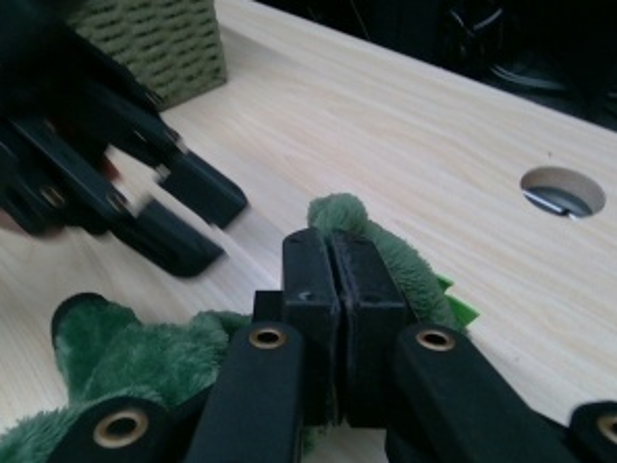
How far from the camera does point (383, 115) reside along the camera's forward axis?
36.9 centimetres

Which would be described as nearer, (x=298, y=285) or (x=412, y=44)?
(x=298, y=285)

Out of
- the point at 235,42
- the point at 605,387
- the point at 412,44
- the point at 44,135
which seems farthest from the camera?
the point at 412,44

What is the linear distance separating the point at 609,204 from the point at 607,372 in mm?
121

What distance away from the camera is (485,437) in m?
0.05

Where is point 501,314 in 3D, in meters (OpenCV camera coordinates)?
(0.100, 0.043, 0.241)

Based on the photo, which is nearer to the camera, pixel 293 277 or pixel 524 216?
pixel 293 277

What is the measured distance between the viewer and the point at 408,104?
0.38 metres

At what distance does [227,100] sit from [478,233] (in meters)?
0.24

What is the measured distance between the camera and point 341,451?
19.7 centimetres

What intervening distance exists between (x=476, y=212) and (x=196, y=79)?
25.9 centimetres

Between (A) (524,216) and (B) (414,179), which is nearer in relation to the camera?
(A) (524,216)

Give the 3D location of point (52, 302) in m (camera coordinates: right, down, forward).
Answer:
(-0.150, 0.042, 0.255)

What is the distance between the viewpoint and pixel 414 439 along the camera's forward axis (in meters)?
0.07

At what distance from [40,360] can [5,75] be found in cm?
15.0

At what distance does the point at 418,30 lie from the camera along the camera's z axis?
1.35 metres

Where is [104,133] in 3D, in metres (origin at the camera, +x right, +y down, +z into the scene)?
(-0.092, -0.044, 0.198)

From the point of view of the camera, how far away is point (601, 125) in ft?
4.81

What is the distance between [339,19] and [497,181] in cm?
141.2

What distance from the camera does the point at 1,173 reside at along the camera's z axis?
14.1 cm

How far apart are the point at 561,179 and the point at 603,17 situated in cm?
116.8

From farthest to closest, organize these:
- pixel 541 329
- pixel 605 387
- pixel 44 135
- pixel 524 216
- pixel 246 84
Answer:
pixel 246 84
pixel 524 216
pixel 541 329
pixel 605 387
pixel 44 135

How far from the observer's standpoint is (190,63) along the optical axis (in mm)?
382
